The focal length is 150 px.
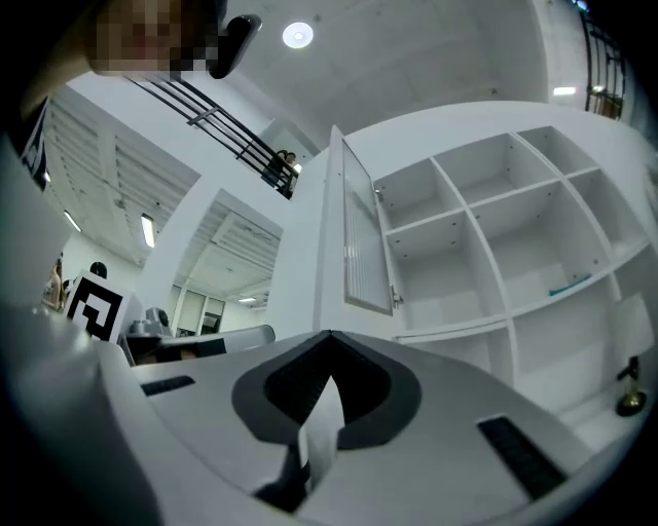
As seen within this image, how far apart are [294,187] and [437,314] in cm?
229.2

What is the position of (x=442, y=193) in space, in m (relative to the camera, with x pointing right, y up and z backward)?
(0.486, 0.286, -0.562)

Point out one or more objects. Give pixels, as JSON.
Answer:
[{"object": "door", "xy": [361, 242]}]

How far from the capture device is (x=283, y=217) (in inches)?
68.41

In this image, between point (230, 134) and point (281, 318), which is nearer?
point (281, 318)

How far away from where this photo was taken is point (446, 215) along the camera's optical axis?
392 millimetres

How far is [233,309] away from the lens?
5.770 m

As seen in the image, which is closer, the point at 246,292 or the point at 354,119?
the point at 354,119

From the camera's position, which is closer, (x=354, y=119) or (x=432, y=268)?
(x=432, y=268)

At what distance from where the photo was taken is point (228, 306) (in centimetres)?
570.7

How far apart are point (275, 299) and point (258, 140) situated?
236.3cm

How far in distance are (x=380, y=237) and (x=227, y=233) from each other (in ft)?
7.735

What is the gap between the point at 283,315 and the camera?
3.601 feet

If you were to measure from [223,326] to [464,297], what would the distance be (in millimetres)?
7361

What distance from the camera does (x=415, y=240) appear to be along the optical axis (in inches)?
20.24

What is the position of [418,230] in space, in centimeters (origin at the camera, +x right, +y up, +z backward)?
(28.7, 9.3, -46.3)

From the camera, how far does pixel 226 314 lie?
5558mm

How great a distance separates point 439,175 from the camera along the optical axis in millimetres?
481
